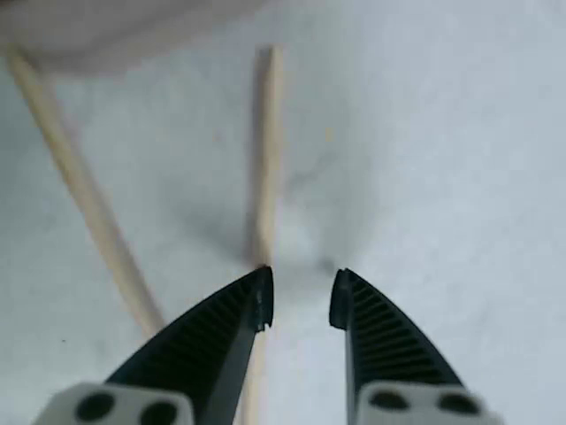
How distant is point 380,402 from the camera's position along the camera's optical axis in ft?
0.238

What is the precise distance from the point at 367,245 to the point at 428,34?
77 mm

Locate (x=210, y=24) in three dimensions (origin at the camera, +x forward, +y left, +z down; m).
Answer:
(0.125, 0.025, -0.059)

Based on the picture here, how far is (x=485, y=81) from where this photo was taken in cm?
13.5

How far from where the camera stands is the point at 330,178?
0.145 m

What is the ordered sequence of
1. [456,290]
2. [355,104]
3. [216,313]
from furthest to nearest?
[456,290]
[355,104]
[216,313]

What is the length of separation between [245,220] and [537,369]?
15.2cm

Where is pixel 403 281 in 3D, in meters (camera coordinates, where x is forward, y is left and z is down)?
(0.163, -0.046, 0.028)

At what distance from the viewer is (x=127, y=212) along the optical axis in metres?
0.147

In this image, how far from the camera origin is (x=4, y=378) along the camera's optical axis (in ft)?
0.563

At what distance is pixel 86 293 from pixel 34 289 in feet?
0.064

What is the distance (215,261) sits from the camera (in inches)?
6.16

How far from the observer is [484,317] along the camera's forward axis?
0.171 m

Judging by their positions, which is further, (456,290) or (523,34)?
(456,290)

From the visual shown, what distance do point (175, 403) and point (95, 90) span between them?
104 mm

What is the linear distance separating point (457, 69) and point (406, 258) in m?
0.071

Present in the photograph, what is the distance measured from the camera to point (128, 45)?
126mm

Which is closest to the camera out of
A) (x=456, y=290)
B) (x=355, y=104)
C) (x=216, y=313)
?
(x=216, y=313)

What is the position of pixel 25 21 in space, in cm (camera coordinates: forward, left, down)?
(12.2, 8.2, -5.9)

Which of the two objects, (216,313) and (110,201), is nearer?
(216,313)

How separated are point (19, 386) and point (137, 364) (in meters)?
0.129

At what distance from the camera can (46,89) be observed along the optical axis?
0.130 meters
